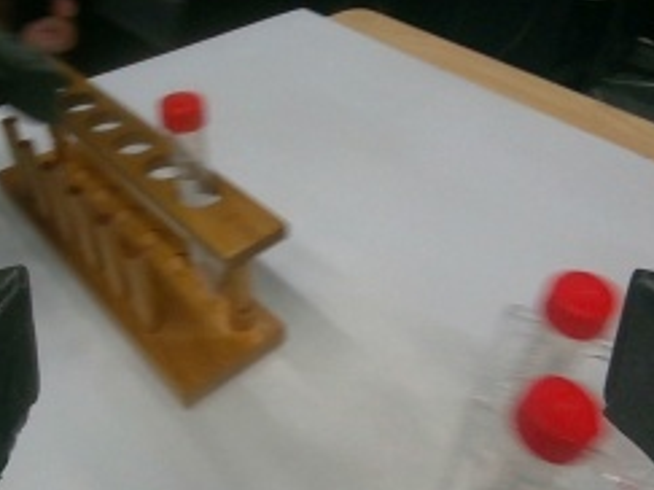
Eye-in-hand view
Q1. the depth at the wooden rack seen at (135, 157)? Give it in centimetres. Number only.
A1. 29.9

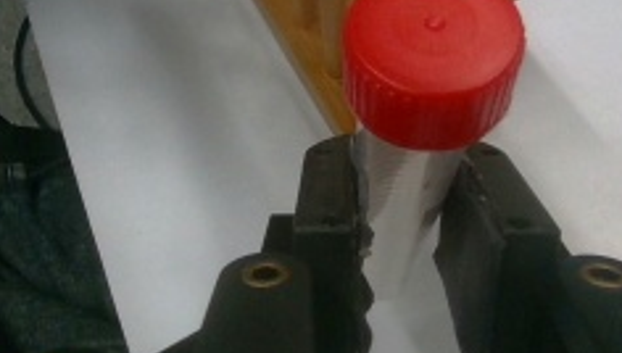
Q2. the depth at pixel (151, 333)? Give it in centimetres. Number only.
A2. 20.0

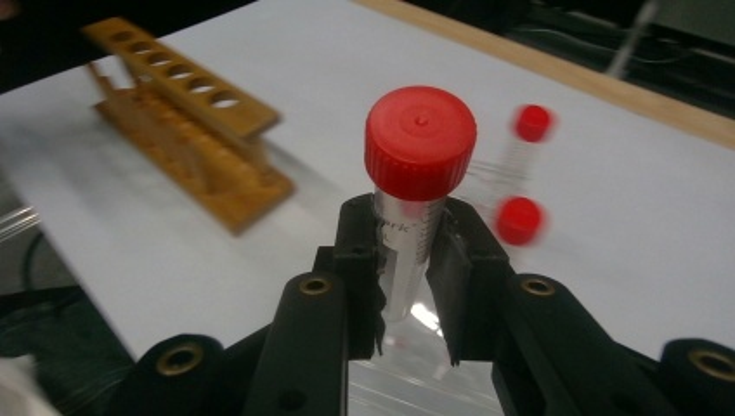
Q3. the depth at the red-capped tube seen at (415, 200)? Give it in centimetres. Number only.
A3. 6.1

